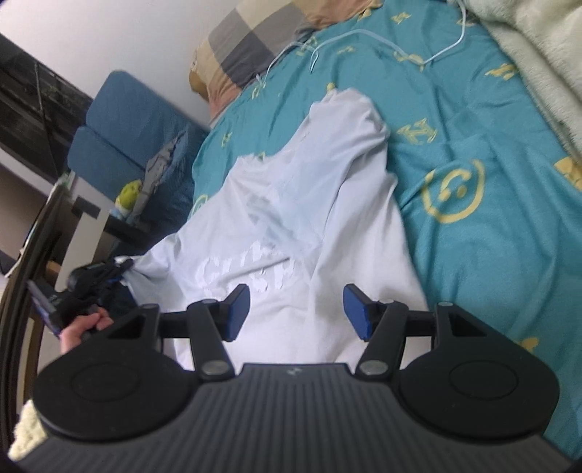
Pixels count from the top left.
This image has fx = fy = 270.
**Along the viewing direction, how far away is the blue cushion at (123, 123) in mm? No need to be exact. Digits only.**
1105

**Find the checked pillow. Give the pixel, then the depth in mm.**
(262, 39), 743 mm

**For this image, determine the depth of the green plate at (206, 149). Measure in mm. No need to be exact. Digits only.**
not in view

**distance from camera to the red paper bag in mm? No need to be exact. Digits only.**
not found

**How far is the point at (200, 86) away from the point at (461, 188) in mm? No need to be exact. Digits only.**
1098

